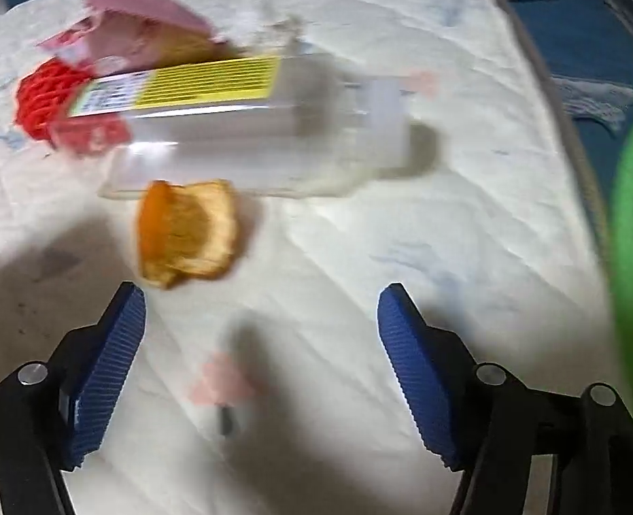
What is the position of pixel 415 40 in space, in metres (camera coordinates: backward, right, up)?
(-0.248, 0.070, 0.141)

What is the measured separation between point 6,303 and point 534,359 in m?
0.241

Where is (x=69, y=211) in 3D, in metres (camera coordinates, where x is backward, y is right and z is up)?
(-0.204, -0.137, 0.022)

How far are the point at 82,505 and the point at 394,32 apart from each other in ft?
1.044

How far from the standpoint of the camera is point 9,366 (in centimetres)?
15.5

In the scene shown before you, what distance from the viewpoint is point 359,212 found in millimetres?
181

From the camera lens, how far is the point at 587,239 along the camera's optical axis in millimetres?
157

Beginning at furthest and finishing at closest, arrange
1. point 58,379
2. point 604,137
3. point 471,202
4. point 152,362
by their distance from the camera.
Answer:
1. point 604,137
2. point 471,202
3. point 152,362
4. point 58,379

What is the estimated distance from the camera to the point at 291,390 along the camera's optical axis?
0.144 metres

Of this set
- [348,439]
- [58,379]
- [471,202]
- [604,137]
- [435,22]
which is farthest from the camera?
[604,137]

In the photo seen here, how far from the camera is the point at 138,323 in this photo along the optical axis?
4.36 inches

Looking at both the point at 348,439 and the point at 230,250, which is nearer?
the point at 348,439

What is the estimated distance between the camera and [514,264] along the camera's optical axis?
0.157m

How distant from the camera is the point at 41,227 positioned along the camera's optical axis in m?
0.200

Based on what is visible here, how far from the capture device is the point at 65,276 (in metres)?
0.180

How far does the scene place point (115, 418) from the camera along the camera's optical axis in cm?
14.2

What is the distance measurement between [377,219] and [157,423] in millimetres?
121

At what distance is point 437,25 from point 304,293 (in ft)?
0.717

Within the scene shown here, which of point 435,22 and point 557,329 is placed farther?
point 435,22

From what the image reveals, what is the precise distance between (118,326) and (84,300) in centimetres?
9.6

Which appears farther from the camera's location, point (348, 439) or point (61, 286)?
point (61, 286)

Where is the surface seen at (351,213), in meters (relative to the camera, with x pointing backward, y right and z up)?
(-0.182, 0.015, 0.019)

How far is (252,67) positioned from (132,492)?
0.175m
